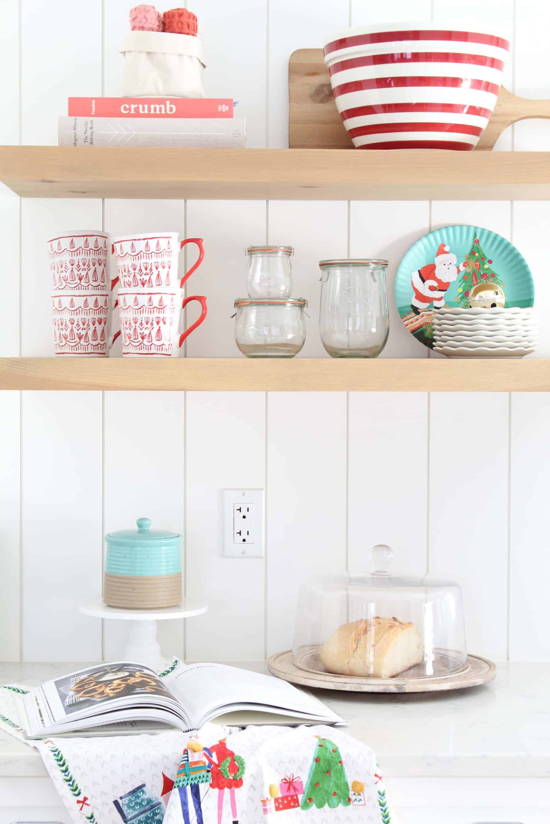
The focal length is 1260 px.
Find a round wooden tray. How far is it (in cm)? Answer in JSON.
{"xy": [394, 684], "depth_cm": 186.8}
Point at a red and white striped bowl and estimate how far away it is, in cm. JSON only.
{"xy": [415, 85], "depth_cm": 191.2}
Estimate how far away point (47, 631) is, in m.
2.128
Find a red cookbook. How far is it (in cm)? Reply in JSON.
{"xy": [152, 107], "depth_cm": 191.2}
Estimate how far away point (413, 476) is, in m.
2.154
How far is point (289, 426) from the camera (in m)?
2.144
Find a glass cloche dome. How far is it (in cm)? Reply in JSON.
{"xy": [380, 624], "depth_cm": 192.7}
